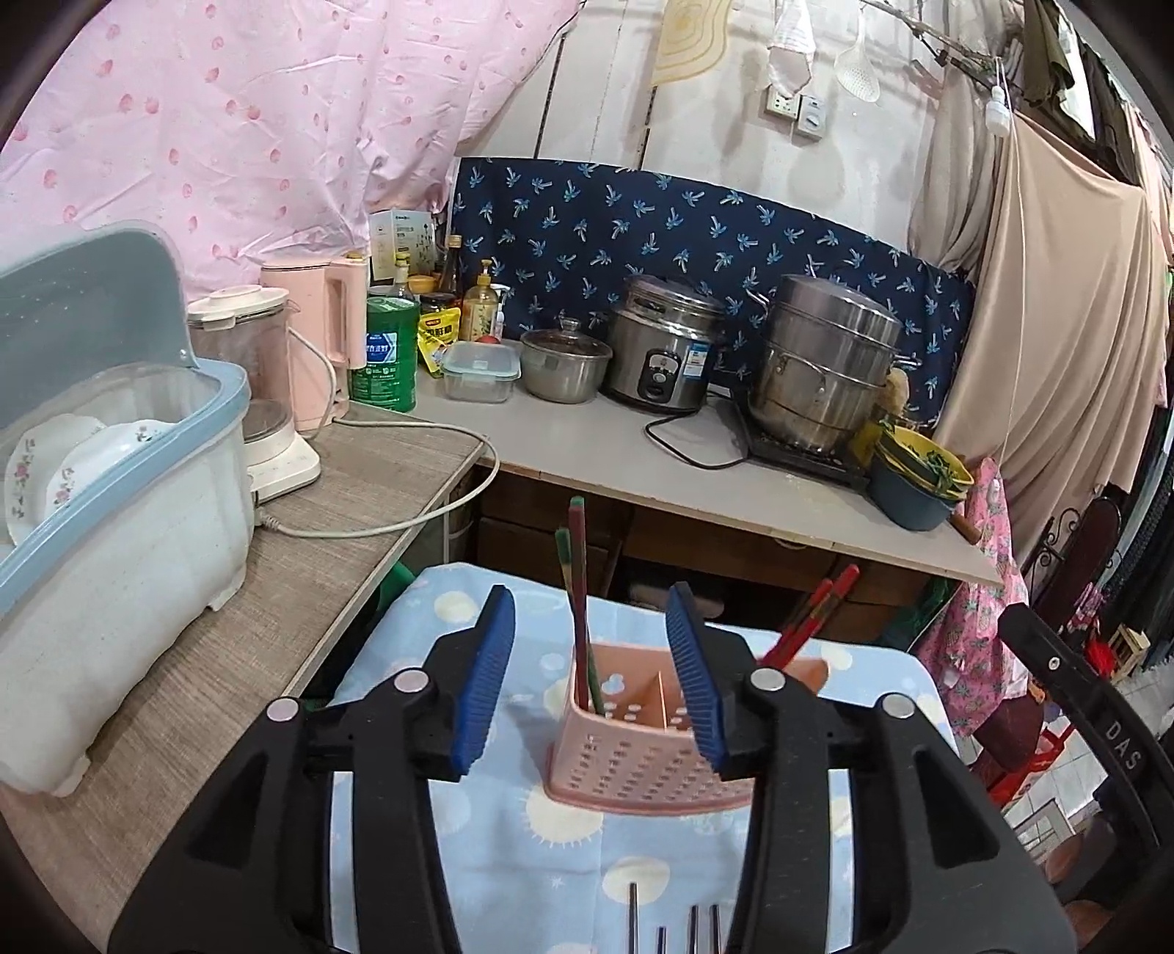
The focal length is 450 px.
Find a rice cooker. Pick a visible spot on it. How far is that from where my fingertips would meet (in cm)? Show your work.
Where the fingertips would meet: pixel (587, 593), depth ≈ 13.1 cm
Rice cooker: pixel (666, 329), depth ≈ 83.6 cm
Ahead = object depth - fingertip depth = 83.6 - 13.1 = 70.5 cm
Right of the fingertips ≈ 15.2 cm
Down from the fingertips ≈ -31.8 cm
Distance = √(ahead² + right² + down²) = √(70.5² + 15.2² + (-31.8)²) = 78.8 cm
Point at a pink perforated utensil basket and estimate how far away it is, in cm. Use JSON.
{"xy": [633, 759], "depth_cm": 24.4}
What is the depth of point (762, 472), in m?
0.81
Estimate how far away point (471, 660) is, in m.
0.09
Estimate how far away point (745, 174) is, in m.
0.95
